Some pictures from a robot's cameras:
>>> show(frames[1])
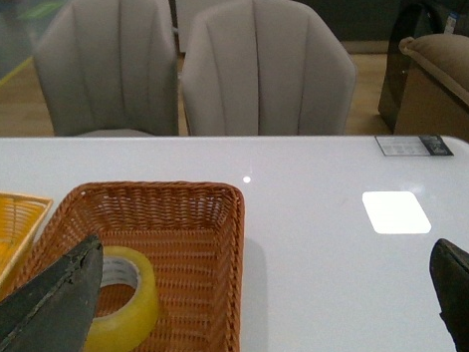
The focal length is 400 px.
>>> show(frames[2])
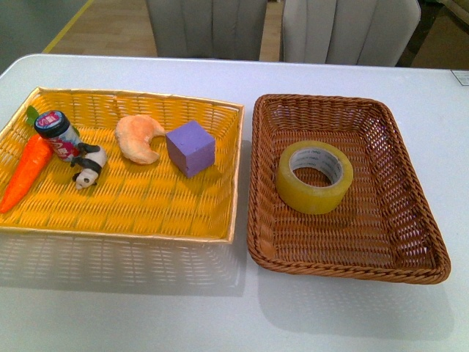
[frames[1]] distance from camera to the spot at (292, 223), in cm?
60.9
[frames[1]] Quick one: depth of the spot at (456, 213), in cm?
64.1
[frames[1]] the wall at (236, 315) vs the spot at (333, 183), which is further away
spot at (333, 183)
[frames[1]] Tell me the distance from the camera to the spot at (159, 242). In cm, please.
55.9
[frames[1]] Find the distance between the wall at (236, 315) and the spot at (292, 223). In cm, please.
24.7
